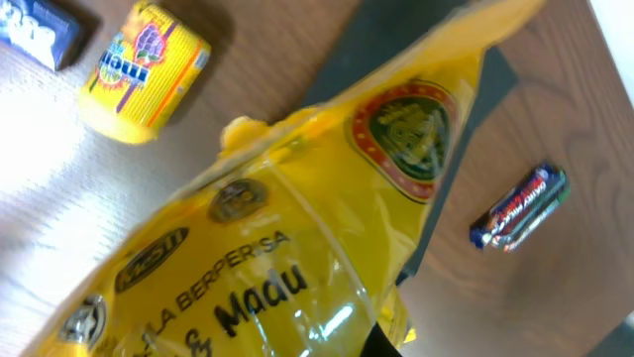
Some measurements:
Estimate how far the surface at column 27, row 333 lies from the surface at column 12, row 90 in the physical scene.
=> 24.9 cm
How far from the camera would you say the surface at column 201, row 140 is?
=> 29.6 cm
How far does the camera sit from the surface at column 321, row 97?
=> 30.5 cm
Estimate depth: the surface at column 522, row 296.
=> 54.8 cm
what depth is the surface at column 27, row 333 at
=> 32.6 cm
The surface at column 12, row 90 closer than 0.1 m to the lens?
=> No
